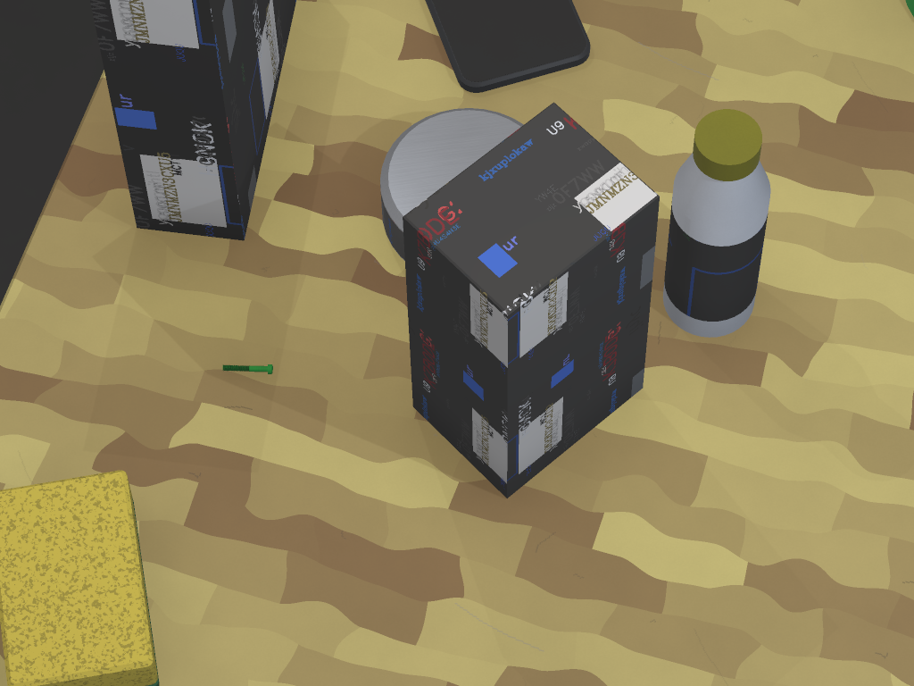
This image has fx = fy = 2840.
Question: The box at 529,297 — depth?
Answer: 1.18 m

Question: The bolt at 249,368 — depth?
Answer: 1.35 m

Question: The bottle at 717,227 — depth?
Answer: 1.28 m

